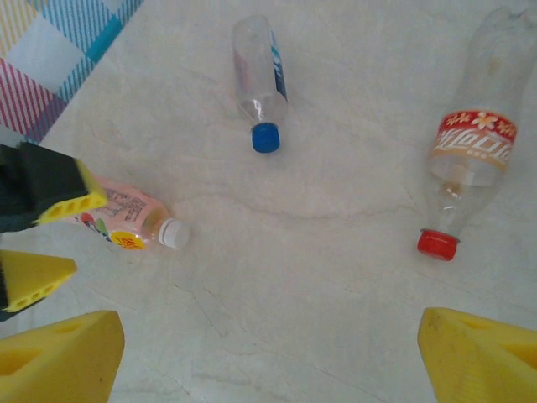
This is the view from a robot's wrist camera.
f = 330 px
Input: Were the blue cap at column 265, row 136 swapped with the bottle at column 476, row 136, would the blue cap at column 265, row 136 move toward the left side of the frame?
Output: no
Input: Of two statements, 'the bottle at column 476, row 136 is left of the centre' and 'the bottle at column 476, row 136 is right of the centre', which is false, the second or the first?
Output: the first
Input: If your gaze crosses the photo side to side and lands on the red cap at column 439, row 245 later than the blue cap at column 265, row 136, which edge is it heading toward, left or right?
Output: right
